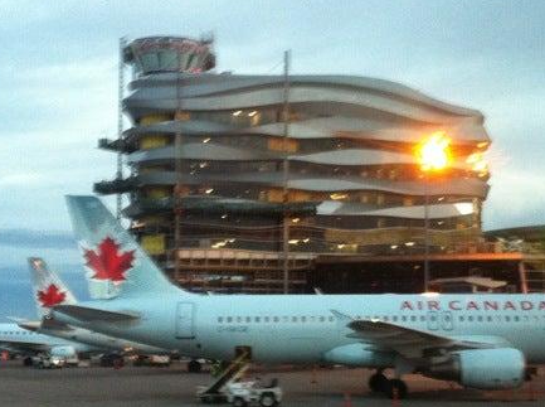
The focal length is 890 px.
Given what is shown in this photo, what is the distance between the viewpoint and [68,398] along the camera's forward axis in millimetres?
29693

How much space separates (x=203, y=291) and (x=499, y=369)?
53.9 meters

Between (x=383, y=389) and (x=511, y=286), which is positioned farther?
(x=511, y=286)

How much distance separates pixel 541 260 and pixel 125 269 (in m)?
49.2

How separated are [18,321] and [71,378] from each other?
14091 millimetres

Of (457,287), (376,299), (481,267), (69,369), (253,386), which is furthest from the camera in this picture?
(481,267)

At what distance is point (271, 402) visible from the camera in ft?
83.4

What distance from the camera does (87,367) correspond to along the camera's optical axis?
56.3m

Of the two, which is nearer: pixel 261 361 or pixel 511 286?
pixel 261 361

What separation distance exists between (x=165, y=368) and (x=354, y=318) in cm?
2535

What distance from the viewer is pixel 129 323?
96.3ft

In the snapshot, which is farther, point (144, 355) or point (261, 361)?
point (144, 355)

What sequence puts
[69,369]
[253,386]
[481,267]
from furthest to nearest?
[481,267], [69,369], [253,386]

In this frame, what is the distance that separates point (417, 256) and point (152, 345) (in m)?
49.4

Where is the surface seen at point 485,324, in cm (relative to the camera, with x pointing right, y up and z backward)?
(705, -401, -2906)

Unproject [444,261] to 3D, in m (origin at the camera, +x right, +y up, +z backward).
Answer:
(15.02, -5.04, -76.66)

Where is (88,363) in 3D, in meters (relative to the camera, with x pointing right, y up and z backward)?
(-12.28, -10.70, -59.27)

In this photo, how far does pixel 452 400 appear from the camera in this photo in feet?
90.9

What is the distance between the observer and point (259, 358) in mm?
30018

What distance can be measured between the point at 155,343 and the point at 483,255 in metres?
48.9

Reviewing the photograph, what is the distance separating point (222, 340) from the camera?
29.7 m

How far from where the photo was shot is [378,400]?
28.1 metres

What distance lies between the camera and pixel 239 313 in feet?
98.0
